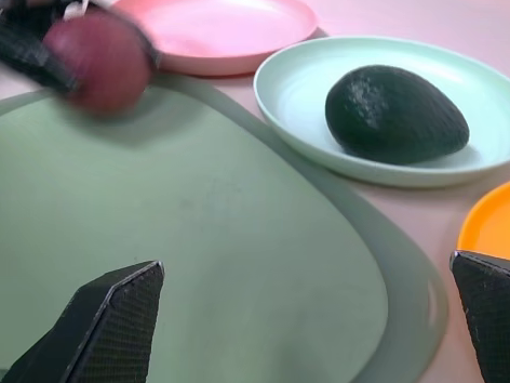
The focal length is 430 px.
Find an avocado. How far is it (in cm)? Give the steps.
Pixel: (386, 115)
Opposite edges: (325, 104), (468, 128)
Size in the image = √((468 − 325)² + (128 − 104)²) = 145 px
True size ≈ 8.4 cm
Depth = focal length × true size ÷ size in the image = 430 × 8.4 ÷ 145 = 24.9 cm
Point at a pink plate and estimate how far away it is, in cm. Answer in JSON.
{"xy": [211, 31], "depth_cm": 40.7}
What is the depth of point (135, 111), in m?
0.30
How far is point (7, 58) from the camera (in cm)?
23.7
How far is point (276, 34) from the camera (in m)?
0.40
